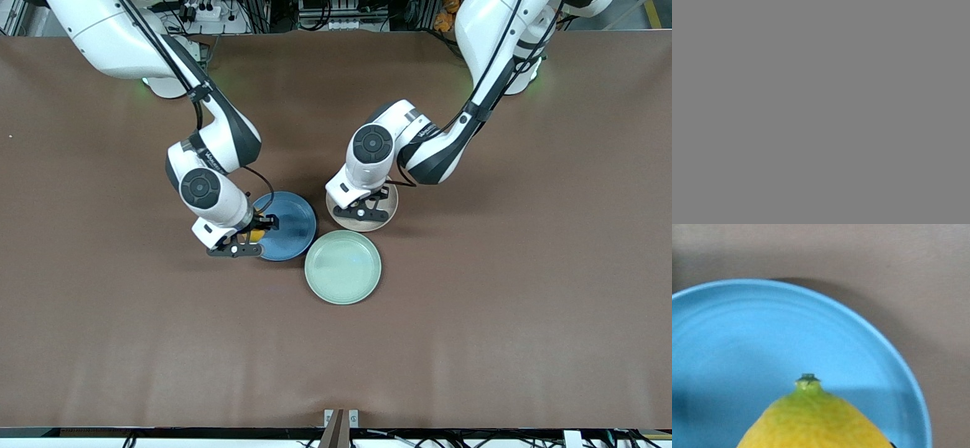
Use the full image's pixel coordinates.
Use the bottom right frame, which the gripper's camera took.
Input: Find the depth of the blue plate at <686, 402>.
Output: Maybe 23.0 centimeters.
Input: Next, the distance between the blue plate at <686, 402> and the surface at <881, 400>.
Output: Estimated: 12.1 centimeters.
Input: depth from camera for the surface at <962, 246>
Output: Estimated at 19.3 centimeters.
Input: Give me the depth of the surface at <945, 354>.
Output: I'd say 21.2 centimeters.
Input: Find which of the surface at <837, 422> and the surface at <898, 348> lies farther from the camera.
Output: The surface at <898, 348> is the more distant one.
